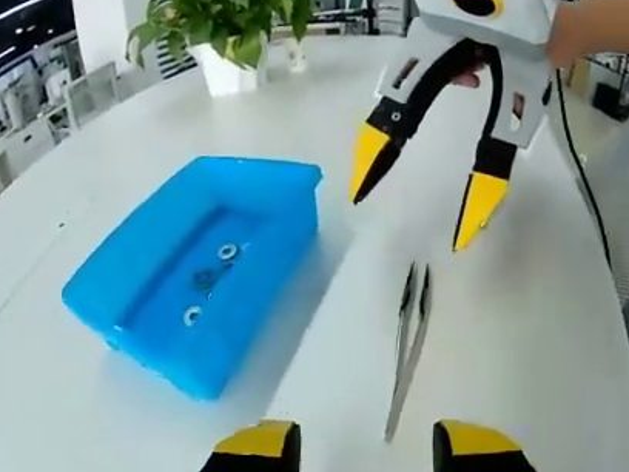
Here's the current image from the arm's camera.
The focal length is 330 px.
Distance of the spot at (136, 435) from the lens in m?

The camera is 0.142 m from the spot at (136, 435).

Is it the case that the spot at (179, 198) lies farther from the camera than the spot at (410, 321)? (yes/no)

Yes

How far is the spot at (458, 401) from me, looking through this camera in m?

Its depth is about 0.141 m.

Roughly how much farther back than the spot at (404, 448) is the spot at (598, 300) in m?

It's 0.044 m farther away.

what is distance between the spot at (458, 401) and the spot at (410, 321)
Give it in m.

It's about 0.058 m.

what is distance of the spot at (359, 449) to the camera
Give it in m.

Approximately 0.130 m.

